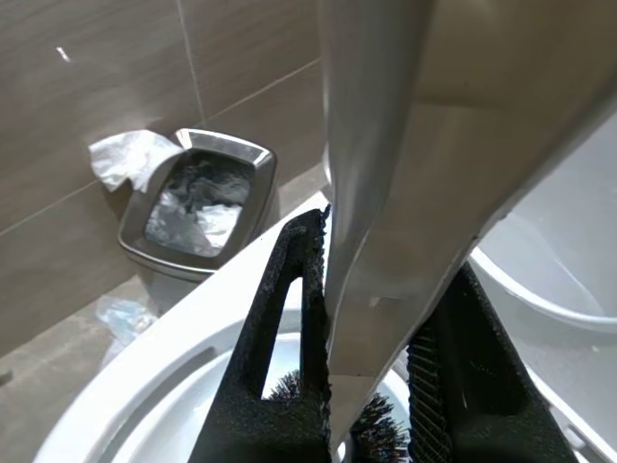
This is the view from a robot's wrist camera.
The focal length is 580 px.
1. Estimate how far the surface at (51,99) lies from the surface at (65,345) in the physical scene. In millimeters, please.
462
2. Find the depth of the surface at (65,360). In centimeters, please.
96.3
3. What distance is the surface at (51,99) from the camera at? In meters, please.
0.699
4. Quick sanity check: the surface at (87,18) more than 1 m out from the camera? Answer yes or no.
No
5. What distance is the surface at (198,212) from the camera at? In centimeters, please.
86.3
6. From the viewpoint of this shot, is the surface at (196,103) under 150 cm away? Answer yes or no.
Yes
